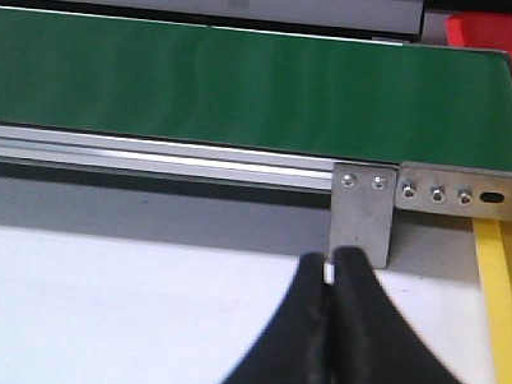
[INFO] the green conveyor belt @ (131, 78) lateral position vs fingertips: Left: 12.5 centimeters
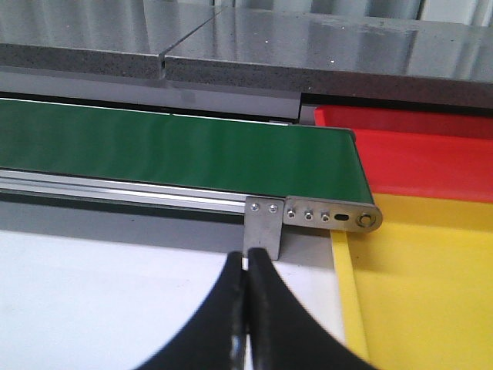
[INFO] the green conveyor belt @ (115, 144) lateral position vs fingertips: Left: 13.5 centimeters
